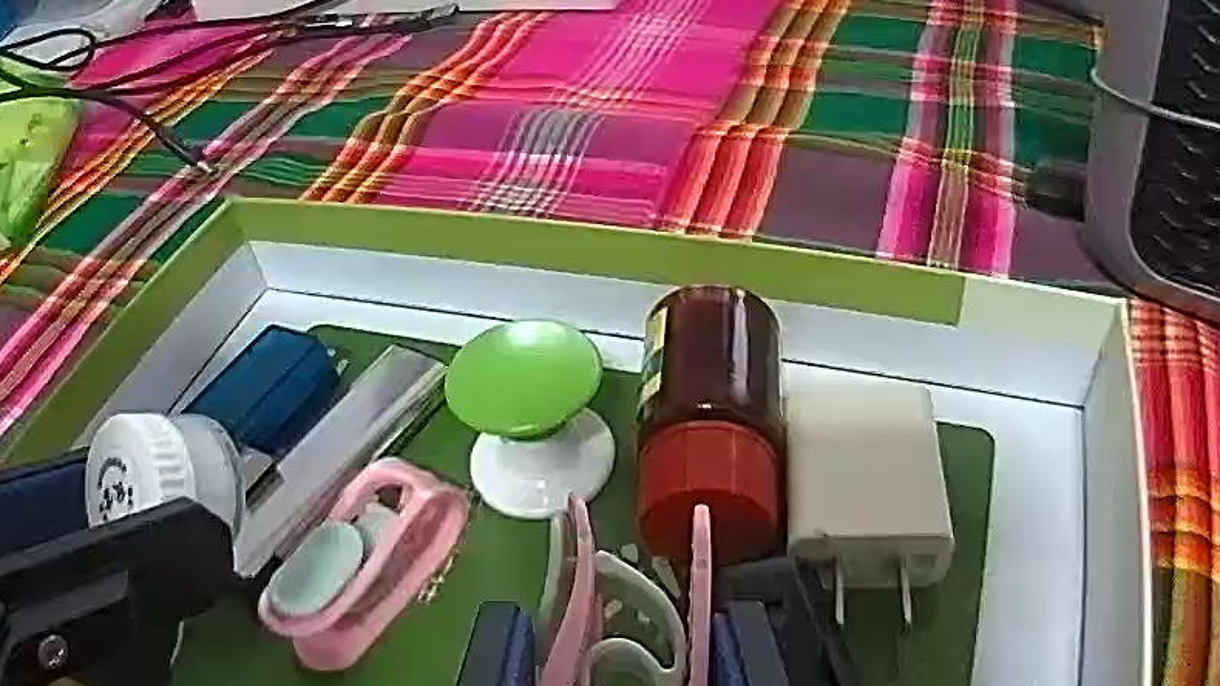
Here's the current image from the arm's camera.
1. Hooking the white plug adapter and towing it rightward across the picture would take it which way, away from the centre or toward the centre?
away from the centre
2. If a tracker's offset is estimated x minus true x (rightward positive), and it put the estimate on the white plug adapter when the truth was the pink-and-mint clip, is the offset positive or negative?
positive
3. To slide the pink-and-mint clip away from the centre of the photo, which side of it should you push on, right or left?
right
